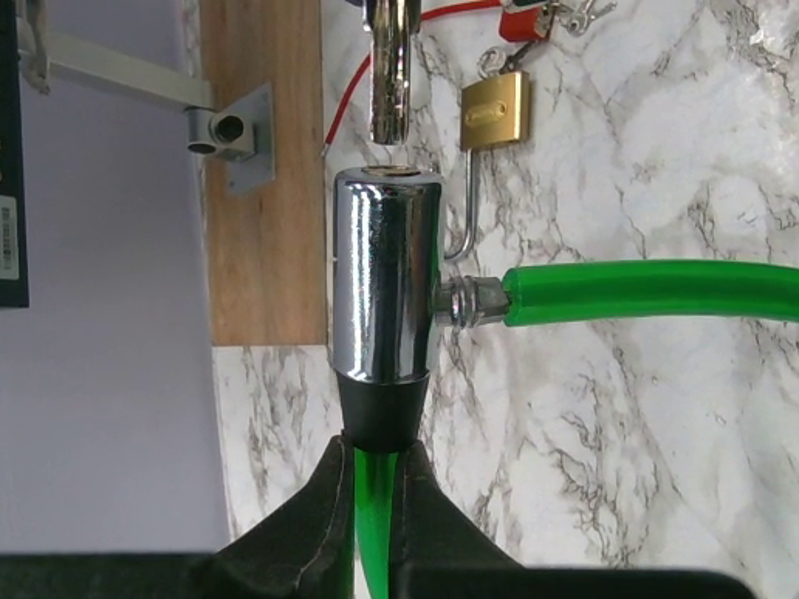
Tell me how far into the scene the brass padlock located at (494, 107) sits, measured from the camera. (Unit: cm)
42.2
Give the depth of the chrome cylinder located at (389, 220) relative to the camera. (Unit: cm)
10.7
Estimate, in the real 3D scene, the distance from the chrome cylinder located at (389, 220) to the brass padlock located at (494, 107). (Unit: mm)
360
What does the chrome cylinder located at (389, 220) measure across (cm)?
2.0
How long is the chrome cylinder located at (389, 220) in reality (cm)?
4.1
